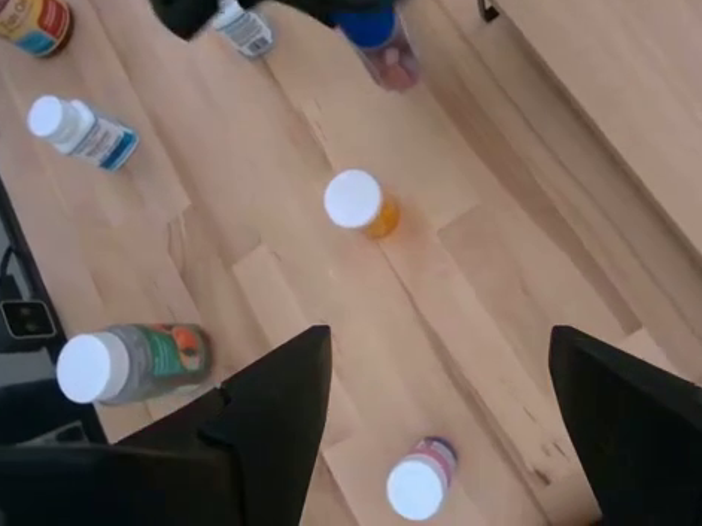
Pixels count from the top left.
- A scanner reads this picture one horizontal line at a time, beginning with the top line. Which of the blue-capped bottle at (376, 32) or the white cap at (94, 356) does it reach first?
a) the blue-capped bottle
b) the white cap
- a) the blue-capped bottle
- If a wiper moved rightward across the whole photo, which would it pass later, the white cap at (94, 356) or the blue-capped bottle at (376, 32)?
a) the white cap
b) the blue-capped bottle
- b) the blue-capped bottle
